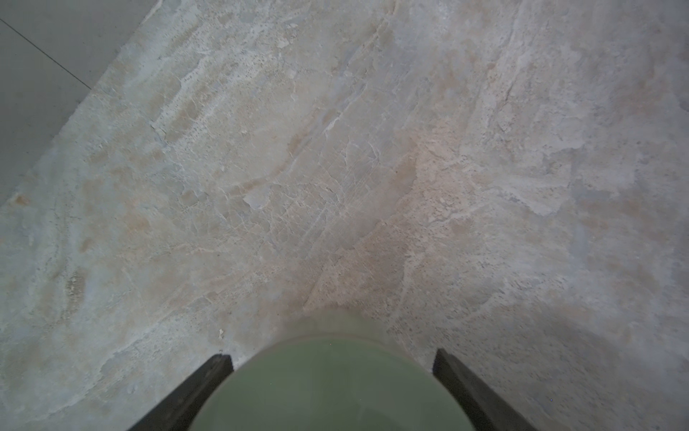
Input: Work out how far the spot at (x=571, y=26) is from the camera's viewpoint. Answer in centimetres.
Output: 16.5
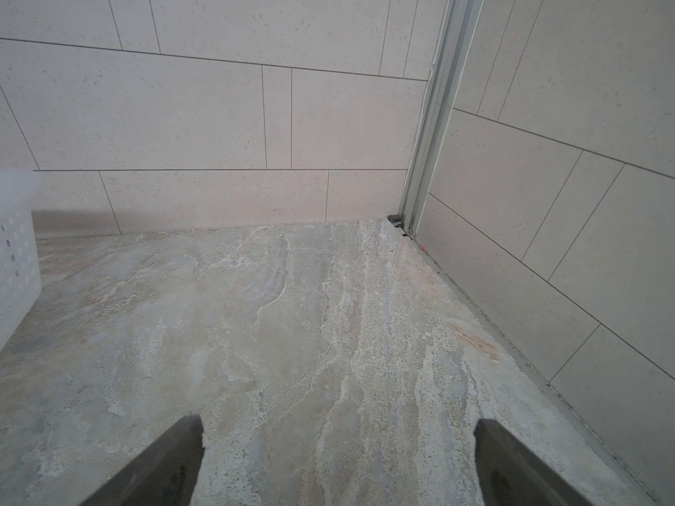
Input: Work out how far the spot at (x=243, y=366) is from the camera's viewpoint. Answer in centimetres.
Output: 24.4
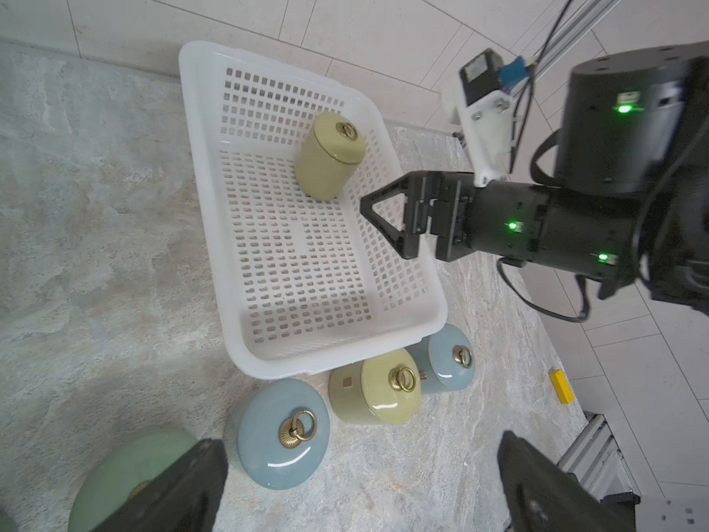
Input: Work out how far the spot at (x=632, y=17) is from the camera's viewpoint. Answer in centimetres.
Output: 54.5
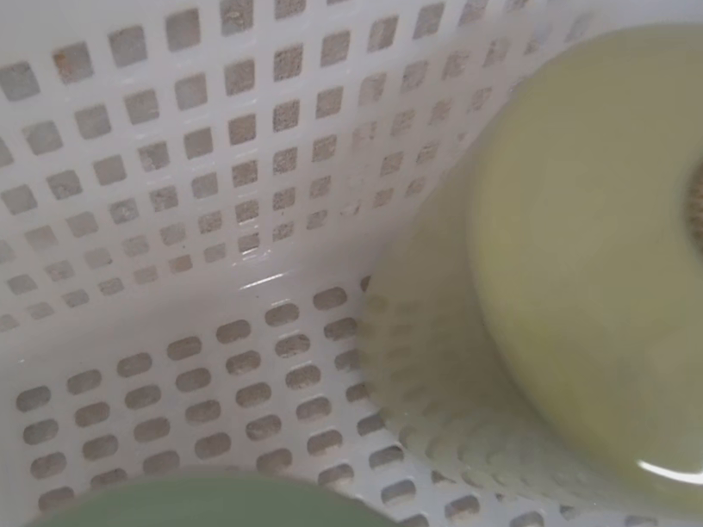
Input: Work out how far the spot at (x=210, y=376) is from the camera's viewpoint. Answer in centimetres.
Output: 16.2
